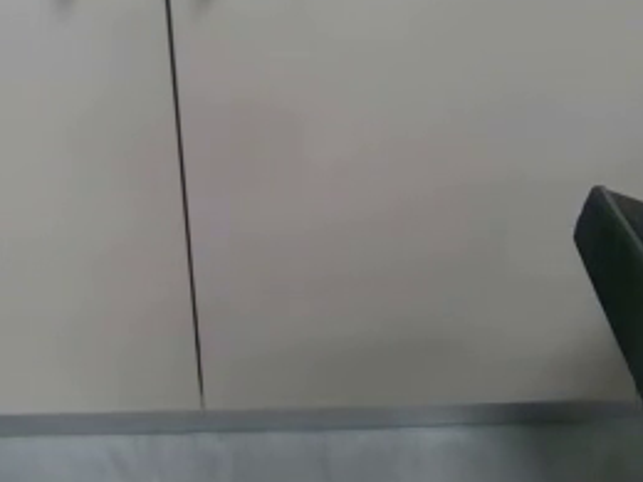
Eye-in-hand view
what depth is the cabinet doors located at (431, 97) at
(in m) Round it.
About 0.51 metres from the camera.
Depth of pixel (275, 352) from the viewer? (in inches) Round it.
Roughly 27 inches from the viewpoint.
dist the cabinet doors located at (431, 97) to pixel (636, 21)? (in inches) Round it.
My estimate is 5 inches.
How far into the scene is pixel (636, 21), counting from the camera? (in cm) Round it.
Approximately 49 centimetres.
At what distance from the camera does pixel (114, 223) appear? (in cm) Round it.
Its depth is about 56 centimetres.
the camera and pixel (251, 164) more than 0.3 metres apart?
Yep.
